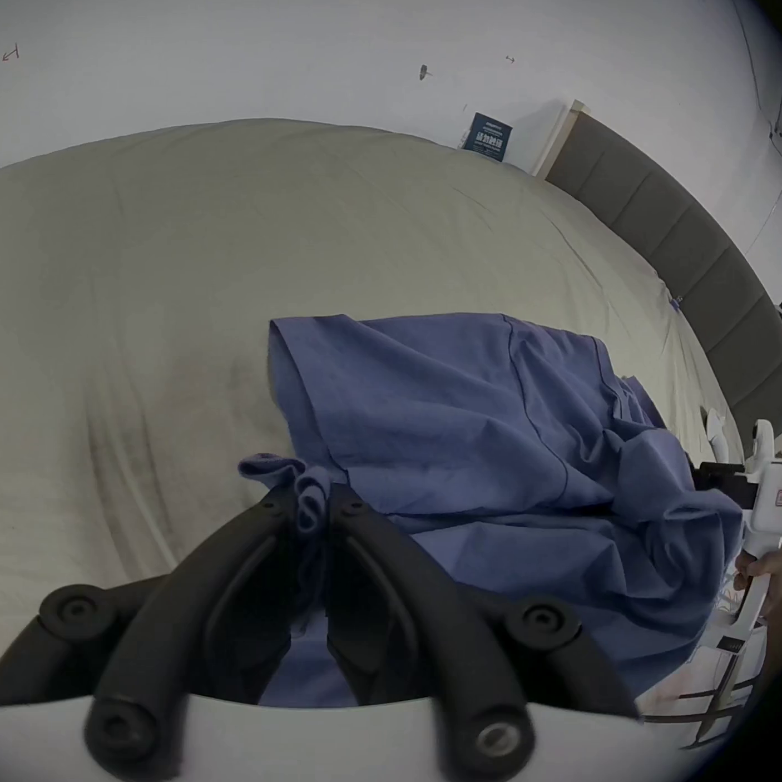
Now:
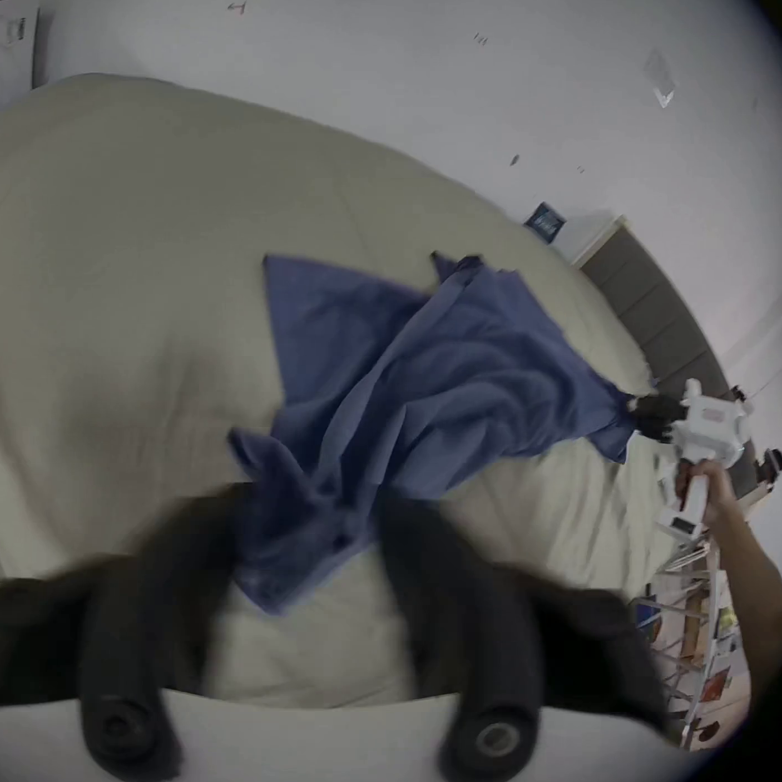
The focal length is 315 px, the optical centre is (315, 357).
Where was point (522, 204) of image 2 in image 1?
[453, 126]
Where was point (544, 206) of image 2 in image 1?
[479, 118]
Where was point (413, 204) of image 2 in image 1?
[249, 207]
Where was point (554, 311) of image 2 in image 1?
[533, 277]
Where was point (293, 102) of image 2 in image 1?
[119, 125]
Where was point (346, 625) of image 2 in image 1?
out of view
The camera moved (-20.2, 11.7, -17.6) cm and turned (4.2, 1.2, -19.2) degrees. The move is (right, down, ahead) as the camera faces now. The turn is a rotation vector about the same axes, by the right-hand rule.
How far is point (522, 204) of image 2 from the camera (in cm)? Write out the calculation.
Same point in image 1: (453, 126)
Lens distortion: too large to triangulate
Estimated depth: about 93.3 cm
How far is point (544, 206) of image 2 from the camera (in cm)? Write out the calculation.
Same point in image 1: (479, 118)
Lens distortion: too large to triangulate
Estimated depth: about 92.3 cm
